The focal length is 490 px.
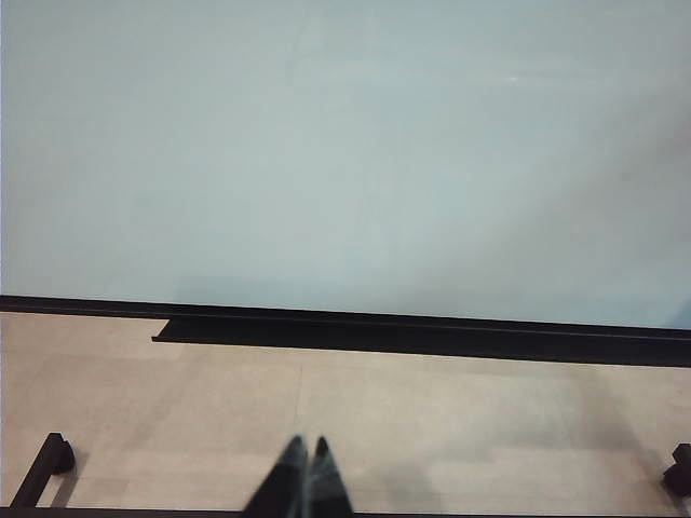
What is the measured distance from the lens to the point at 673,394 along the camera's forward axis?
0.563 m

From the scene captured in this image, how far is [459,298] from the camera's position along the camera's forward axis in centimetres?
63.8

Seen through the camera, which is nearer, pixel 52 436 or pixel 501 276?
pixel 52 436

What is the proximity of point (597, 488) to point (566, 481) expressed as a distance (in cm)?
2.9

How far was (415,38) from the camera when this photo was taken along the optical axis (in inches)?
18.48

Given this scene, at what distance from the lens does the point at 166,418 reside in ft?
1.684

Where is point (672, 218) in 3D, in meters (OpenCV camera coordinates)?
(0.364, -0.048, 0.565)

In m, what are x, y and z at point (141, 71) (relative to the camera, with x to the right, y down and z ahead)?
(-0.213, -0.189, 0.494)

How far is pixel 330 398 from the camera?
0.541 metres

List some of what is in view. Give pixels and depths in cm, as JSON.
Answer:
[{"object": "whiteboard", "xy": [346, 152], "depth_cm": 53.3}]

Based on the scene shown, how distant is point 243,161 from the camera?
0.543 m

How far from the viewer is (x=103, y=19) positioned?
1.538ft

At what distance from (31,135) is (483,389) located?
572mm

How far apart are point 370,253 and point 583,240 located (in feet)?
0.831

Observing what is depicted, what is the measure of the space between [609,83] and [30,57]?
0.576 metres

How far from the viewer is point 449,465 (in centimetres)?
48.2
